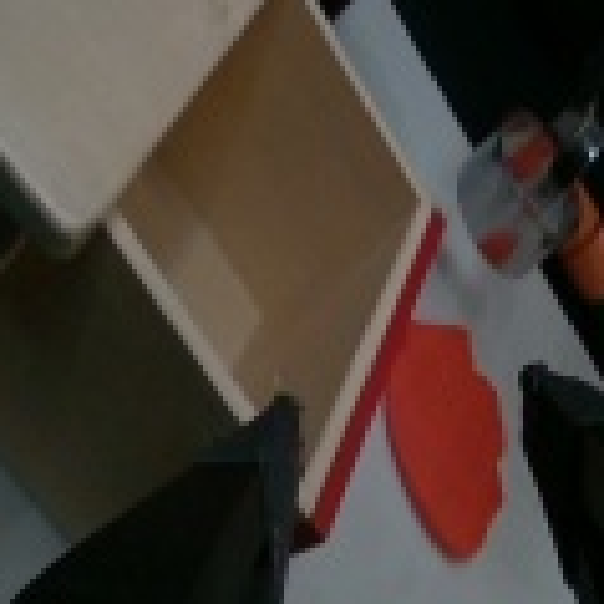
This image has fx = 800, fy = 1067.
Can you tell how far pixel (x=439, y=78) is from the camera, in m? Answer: 0.464 m
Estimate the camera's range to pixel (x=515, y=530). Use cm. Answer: 38.7 cm
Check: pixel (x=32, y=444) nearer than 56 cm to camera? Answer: yes
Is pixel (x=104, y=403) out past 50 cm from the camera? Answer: no
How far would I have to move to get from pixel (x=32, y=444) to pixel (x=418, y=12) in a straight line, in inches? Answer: 12.8 in
